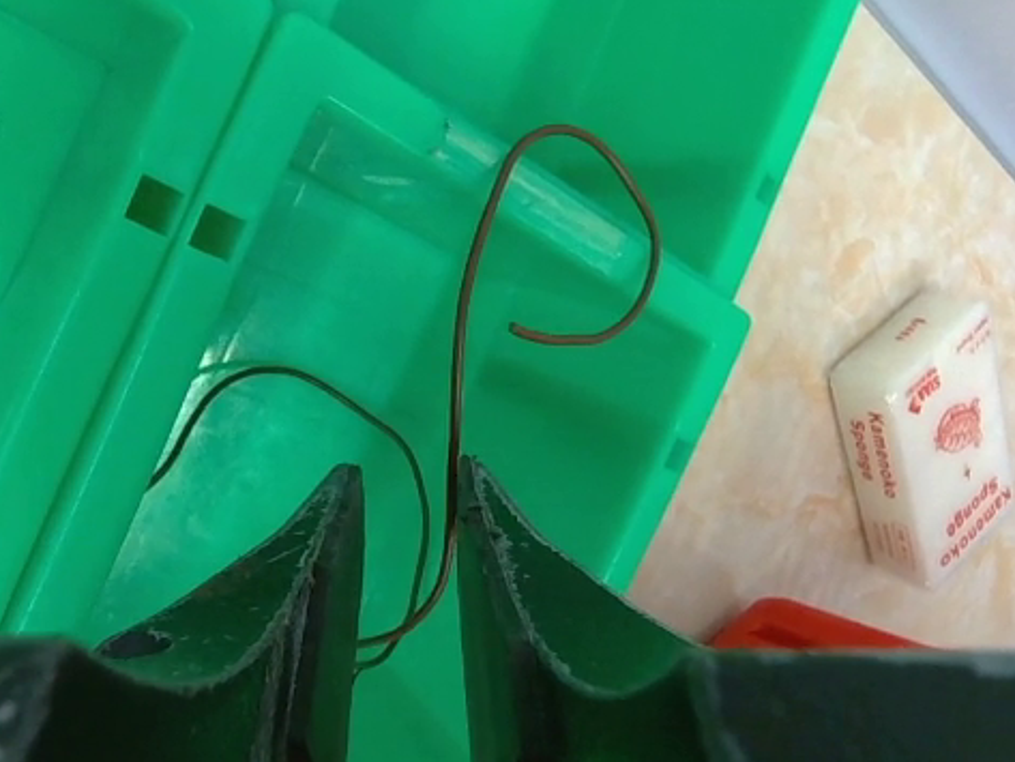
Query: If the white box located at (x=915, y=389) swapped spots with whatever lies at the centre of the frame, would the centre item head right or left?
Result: right
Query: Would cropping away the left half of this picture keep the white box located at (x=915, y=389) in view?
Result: yes
